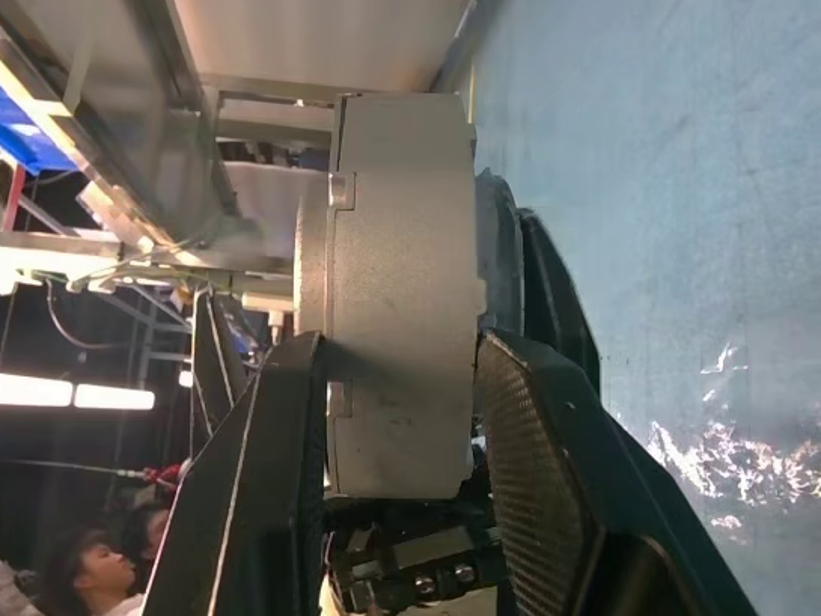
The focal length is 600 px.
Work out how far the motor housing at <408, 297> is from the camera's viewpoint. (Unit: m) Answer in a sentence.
The range from the camera to the motor housing at <408, 297> is 0.100 metres.
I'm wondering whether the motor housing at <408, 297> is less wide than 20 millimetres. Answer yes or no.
No
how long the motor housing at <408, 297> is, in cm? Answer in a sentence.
In real life, the motor housing at <408, 297> is about 7.6 centimetres long.
